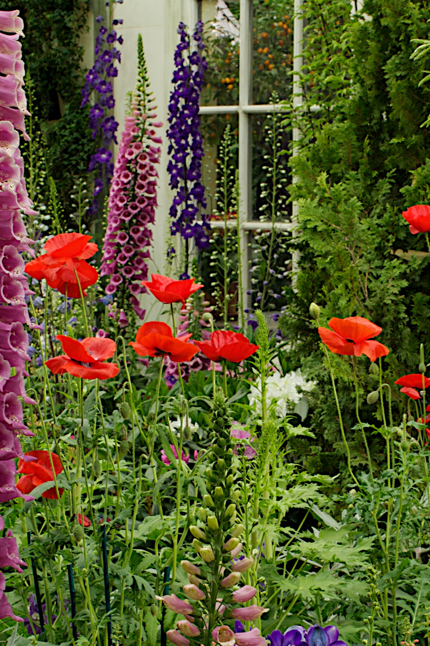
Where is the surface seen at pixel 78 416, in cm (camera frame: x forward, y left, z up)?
(237, 32, -22)

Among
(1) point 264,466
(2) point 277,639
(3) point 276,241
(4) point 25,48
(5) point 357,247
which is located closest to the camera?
(2) point 277,639

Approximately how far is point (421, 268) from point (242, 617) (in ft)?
9.41

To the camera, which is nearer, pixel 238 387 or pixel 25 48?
pixel 238 387

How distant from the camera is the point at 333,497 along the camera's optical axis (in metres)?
3.43

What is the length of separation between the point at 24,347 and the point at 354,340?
113 cm

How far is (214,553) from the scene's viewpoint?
1.25 metres

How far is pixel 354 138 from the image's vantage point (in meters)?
4.14

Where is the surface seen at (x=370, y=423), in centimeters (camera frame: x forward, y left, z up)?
(377, -58, -38)

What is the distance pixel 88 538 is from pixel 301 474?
0.65 m

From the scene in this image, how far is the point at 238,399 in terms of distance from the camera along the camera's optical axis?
3.91 m

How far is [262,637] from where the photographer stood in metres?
1.33

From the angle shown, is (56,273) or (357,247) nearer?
(56,273)

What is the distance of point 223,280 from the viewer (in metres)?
6.00

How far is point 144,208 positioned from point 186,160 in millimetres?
1552

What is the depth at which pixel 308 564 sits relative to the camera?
3.10m

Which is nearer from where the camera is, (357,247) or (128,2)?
(357,247)

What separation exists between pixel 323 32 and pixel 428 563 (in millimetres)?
3254

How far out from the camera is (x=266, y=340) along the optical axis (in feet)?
6.94

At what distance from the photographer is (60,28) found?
7.48 meters

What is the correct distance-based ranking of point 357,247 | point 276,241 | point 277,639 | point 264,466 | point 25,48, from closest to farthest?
point 277,639 → point 264,466 → point 357,247 → point 276,241 → point 25,48

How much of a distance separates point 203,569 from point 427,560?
2016mm

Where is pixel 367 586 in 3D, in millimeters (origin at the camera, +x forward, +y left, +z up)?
(2365, -364, -629)
